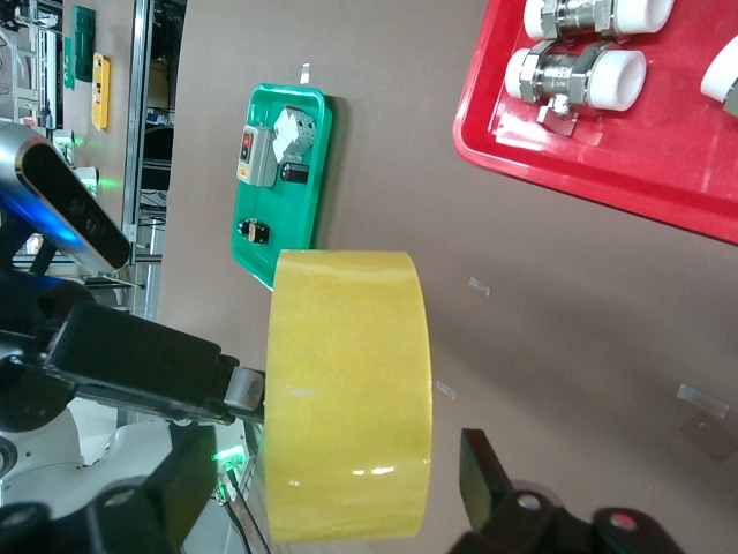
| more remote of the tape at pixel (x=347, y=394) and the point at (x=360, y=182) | The point at (x=360, y=182). |
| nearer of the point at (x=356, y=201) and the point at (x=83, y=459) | The point at (x=356, y=201). |
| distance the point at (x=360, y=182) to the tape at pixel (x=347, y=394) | 0.503 meters. |
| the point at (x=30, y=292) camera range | 0.188 meters. |
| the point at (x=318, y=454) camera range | 0.142 meters. |
